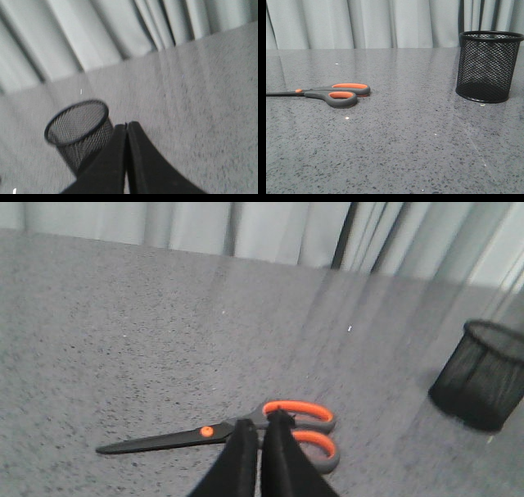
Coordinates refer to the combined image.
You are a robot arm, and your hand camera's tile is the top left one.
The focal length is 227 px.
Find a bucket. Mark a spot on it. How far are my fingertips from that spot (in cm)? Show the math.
Where the fingertips would meet: pixel (129, 139), depth ~ 11.7 cm
Bucket: pixel (77, 127), depth ~ 34.4 cm
Ahead = object depth - fingertip depth = 34.4 - 11.7 = 22.7 cm
Right of the fingertips ~ -7.7 cm
Down from the fingertips ~ 4.2 cm
Distance = sqrt(ahead**2 + right**2 + down**2) = sqrt(22.7**2 + (-7.7)**2 + 4.2**2) = 24.3 cm
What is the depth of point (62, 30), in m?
0.697
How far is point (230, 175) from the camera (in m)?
0.264
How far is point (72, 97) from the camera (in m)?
0.575
